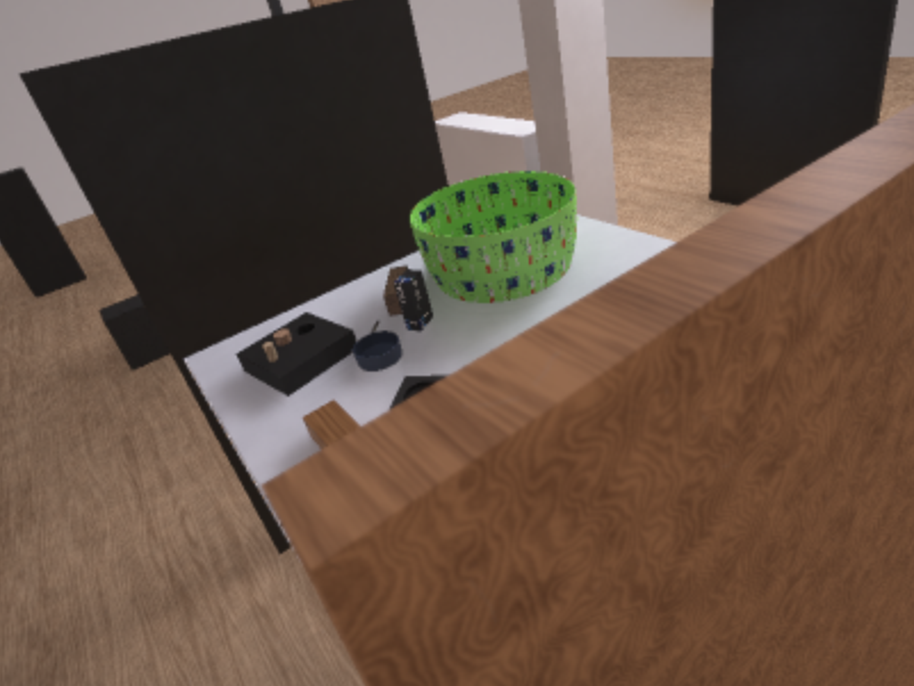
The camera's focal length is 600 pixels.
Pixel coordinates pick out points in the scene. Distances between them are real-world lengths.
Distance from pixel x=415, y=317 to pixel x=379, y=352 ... 6 cm
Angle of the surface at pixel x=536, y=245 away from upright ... 4 deg
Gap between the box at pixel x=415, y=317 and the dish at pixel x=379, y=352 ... 3 cm
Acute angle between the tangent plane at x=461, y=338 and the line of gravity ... 90 deg
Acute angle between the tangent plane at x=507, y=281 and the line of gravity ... 13 deg
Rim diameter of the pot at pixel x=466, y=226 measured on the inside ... 22 cm
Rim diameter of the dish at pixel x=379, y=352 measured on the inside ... 5 cm
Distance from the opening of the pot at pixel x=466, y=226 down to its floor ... 10 cm
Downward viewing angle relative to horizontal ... 33 deg
